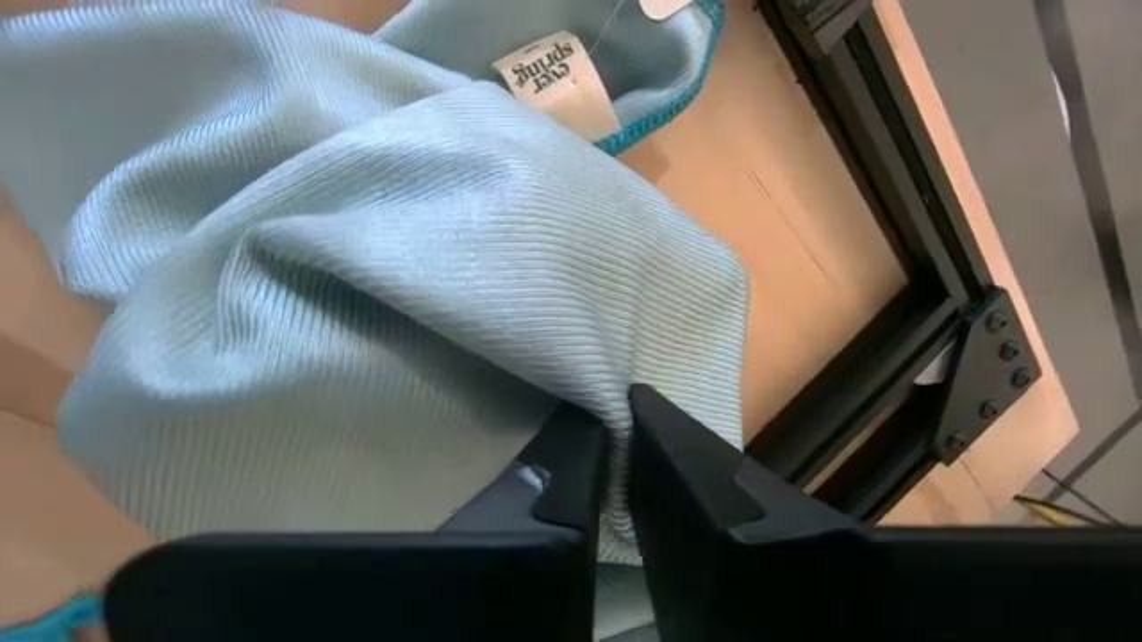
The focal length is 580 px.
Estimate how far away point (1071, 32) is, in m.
1.34
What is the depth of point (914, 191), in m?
0.21
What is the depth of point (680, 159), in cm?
19.0
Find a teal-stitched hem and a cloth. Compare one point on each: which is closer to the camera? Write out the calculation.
Teal-stitched hem: at (620, 141), depth: about 16.8 cm
Cloth: at (386, 268), depth: about 8.8 cm
Compare the depths: 8.8 < 16.8
Closer to the camera: cloth
